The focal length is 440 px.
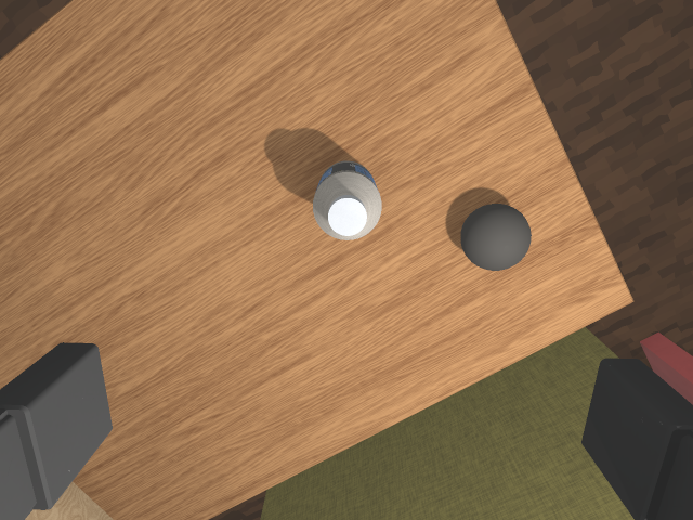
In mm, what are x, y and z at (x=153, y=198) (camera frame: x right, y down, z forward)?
(-201, -64, 455)

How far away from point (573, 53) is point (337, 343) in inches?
47.17

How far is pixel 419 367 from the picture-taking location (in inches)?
20.54

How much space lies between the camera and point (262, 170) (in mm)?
446

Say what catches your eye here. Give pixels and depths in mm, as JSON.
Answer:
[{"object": "ball", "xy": [495, 236], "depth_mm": 403}, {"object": "bottle", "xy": [347, 202], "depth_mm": 333}]

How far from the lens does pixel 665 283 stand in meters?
1.472

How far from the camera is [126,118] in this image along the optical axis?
1.409 feet

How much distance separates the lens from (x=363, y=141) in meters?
0.437

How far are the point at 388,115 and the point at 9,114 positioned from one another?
371 mm

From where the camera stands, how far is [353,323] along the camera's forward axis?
19.78 inches

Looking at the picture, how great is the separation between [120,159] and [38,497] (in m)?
0.429

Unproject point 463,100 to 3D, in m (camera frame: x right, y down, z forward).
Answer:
(0.114, -0.155, 0.424)

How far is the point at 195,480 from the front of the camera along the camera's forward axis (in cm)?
57.7

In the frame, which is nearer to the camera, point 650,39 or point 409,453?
point 409,453

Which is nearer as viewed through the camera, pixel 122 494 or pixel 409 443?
pixel 122 494

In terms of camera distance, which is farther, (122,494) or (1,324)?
(122,494)

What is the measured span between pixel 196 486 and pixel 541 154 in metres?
0.586

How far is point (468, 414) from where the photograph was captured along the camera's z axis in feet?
2.678
